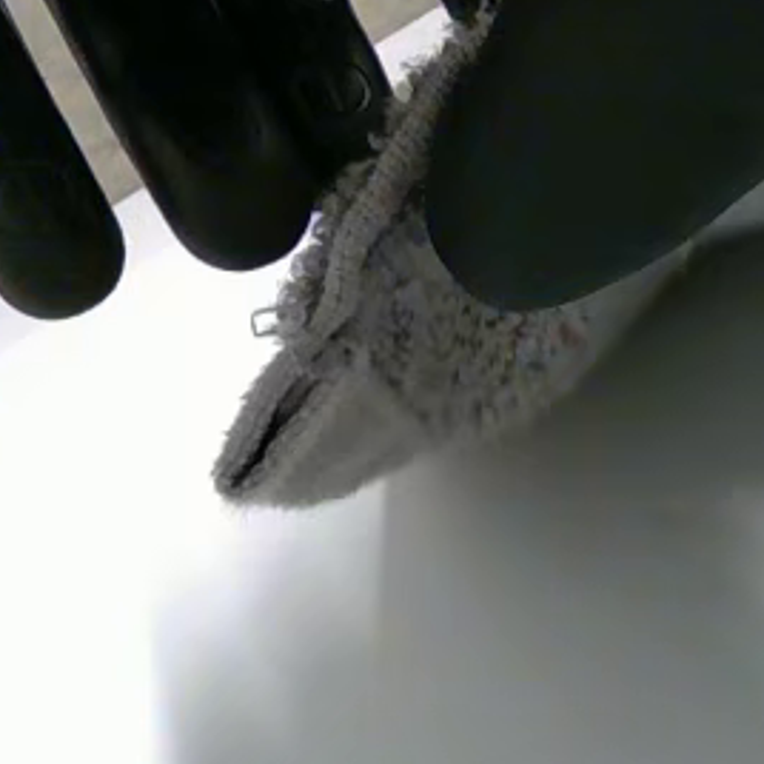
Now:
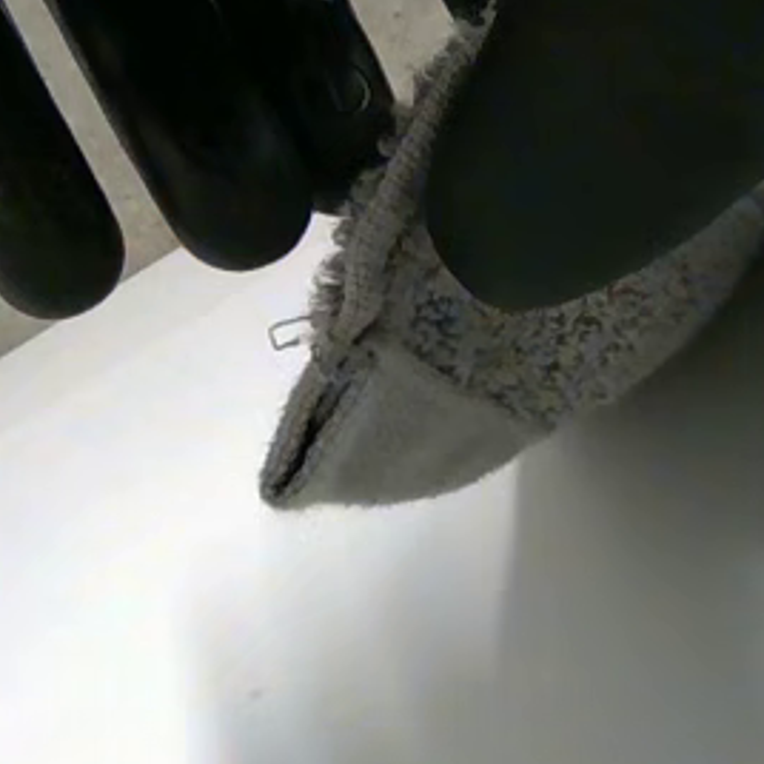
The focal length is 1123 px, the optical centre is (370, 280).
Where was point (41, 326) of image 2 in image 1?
out of view
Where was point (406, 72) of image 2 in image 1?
hidden
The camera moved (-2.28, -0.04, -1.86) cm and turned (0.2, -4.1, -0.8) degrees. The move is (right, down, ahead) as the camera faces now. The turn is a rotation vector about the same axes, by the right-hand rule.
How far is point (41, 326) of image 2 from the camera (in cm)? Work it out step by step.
Same point in image 1: out of view, so can't triangulate
Depth ≈ 65.9 cm
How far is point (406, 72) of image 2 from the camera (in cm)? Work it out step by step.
Same point in image 1: hidden, so can't triangulate
Depth ≈ 67.1 cm
